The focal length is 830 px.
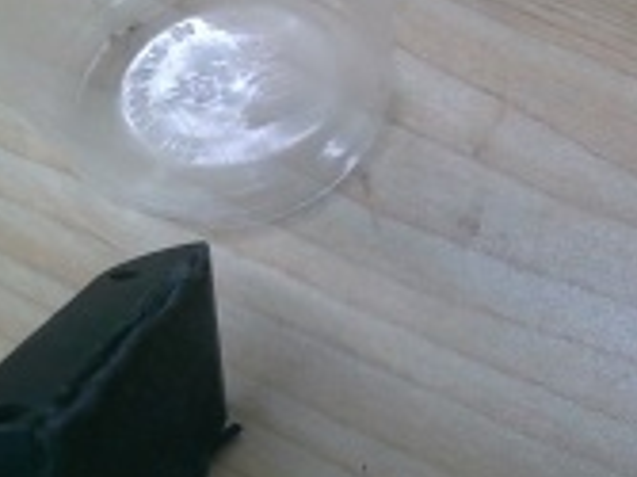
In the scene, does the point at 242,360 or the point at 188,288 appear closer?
the point at 188,288

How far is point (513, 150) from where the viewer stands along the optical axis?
0.390 feet

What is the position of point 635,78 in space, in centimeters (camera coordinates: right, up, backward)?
(4.9, 2.5, -12.1)

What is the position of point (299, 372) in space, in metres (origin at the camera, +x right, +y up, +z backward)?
(-0.002, -0.017, -0.109)

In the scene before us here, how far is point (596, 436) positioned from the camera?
0.322ft

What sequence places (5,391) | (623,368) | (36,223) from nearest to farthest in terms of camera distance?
(5,391) → (623,368) → (36,223)

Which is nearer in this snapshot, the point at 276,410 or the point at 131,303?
the point at 131,303

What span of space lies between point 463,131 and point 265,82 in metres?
0.030

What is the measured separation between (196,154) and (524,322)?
0.172 ft

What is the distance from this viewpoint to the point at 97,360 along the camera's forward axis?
0.071 metres

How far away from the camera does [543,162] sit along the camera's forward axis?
0.384 ft

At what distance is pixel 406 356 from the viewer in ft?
0.351

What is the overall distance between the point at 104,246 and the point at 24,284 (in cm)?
1.1

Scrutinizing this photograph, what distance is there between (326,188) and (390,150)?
0.011 m

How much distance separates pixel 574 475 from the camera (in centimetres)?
9.7

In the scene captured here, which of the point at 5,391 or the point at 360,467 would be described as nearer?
the point at 5,391

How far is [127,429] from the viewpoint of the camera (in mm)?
73

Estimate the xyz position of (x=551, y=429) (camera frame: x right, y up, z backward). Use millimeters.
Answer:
(29, -24, -99)

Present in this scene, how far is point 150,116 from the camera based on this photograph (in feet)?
0.415

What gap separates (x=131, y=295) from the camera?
0.268 ft

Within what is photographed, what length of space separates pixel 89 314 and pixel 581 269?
0.207 feet

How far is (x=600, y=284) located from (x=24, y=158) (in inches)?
3.37

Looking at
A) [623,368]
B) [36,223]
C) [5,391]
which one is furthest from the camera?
[36,223]
